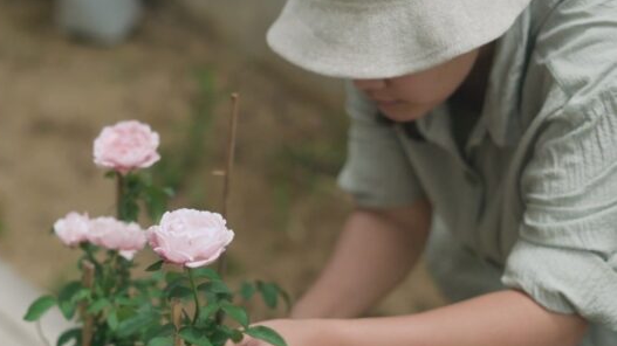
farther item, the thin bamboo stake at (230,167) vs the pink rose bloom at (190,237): The thin bamboo stake.
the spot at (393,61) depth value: 152 cm.
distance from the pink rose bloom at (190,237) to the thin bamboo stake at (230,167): 27 cm.
